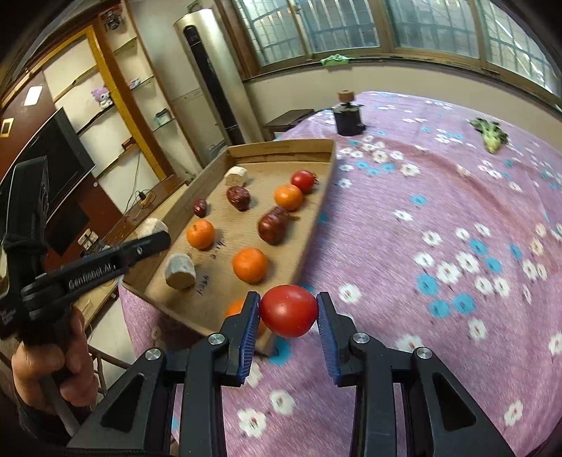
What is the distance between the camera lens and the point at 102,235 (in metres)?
1.472

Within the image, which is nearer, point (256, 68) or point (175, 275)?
point (175, 275)

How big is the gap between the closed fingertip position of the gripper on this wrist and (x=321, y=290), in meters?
0.067

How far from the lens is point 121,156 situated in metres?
1.371

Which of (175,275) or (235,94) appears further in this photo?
(235,94)

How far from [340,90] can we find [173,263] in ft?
5.087

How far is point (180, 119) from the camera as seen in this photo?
156.8cm

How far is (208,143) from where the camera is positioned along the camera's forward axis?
1.928 m

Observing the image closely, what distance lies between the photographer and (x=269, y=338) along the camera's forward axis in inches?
5.67

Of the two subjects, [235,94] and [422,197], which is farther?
[235,94]

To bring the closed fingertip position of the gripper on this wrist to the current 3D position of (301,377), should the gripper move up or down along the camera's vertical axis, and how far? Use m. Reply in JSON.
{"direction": "down", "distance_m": 0.065}

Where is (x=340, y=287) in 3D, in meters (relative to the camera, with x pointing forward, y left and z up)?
(0.185, -0.048, -0.040)

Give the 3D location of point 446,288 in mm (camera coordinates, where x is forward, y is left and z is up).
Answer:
(150, -141, -41)

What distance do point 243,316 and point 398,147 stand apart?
349 millimetres

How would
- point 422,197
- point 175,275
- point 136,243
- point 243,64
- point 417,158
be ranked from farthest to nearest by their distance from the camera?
point 243,64
point 417,158
point 422,197
point 175,275
point 136,243

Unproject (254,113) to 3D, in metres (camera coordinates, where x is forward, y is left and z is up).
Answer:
(1.887, 0.322, 1.289)

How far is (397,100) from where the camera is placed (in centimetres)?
48.6

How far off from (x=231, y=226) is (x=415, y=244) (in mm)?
215

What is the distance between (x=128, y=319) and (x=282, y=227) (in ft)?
0.795

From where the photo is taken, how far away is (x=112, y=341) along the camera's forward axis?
1.087 m

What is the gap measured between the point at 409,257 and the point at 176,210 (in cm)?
30.4

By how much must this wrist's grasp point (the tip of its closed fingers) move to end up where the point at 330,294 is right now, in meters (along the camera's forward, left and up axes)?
(0.055, -0.037, -0.009)

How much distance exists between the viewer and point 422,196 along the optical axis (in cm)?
22.7

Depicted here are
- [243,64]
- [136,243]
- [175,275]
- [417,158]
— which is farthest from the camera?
[243,64]

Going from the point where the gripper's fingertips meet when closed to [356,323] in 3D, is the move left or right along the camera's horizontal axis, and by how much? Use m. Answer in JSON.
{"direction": "right", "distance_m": 0.055}

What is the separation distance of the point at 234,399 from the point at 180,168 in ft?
7.098

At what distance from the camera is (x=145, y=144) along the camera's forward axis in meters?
1.465
